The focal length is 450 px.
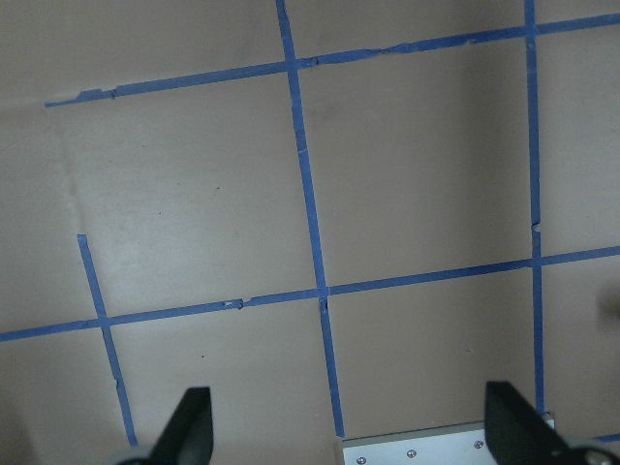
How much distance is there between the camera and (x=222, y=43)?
438 millimetres

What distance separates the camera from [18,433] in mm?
533

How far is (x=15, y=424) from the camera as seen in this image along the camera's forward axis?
53.1 cm

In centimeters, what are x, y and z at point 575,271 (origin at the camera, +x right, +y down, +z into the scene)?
(29.2, 4.3, 49.8)

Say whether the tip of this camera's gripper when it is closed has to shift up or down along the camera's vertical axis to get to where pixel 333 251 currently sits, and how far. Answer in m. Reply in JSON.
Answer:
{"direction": "up", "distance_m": 0.037}

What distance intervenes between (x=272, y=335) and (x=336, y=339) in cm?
7.3

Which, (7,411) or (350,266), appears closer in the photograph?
(350,266)

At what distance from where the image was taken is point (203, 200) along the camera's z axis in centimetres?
47.3

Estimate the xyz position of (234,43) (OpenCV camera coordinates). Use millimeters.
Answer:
(-75, -184, 438)

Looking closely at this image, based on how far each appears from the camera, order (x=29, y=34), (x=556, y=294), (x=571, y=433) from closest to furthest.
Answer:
(x=29, y=34) → (x=556, y=294) → (x=571, y=433)

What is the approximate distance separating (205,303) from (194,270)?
0.040 meters

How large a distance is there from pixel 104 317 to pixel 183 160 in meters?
0.199

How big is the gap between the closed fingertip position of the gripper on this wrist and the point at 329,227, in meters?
0.328

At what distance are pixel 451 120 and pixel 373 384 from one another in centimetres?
30.7

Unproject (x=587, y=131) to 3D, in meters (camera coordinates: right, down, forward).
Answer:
(0.284, -0.104, 0.463)

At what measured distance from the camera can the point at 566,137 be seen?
464mm

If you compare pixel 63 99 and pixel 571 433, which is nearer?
pixel 63 99

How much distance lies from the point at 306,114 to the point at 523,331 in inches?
13.54

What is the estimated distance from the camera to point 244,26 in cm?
43.5

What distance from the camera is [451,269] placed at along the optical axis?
1.625ft

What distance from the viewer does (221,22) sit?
43.4 centimetres

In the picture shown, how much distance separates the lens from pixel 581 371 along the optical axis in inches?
20.73

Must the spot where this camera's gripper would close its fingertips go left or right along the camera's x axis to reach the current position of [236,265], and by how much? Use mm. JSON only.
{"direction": "left", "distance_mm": 93}

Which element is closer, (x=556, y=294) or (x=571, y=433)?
(x=556, y=294)

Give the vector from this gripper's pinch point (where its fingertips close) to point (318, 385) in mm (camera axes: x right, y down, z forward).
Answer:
(-5, 120, 365)

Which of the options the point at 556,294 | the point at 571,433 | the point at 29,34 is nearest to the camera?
the point at 29,34

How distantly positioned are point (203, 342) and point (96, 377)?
0.133m
